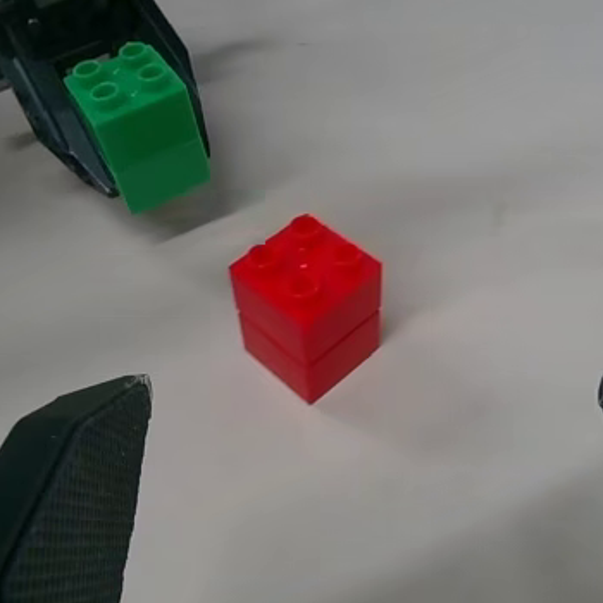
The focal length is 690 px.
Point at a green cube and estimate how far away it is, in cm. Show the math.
Location: (131, 95)
Opposite edges: (113, 59), (180, 193)
Size in the image = √((180 - 113)² + (193 - 59)²) = 150 px
True size ≈ 4.6 cm
Distance from the camera = focal length · true size / size in the image = 690 · 4.6 / 150 = 21.2 cm
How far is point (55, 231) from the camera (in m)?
0.248
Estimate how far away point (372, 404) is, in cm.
19.6
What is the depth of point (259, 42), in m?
0.323
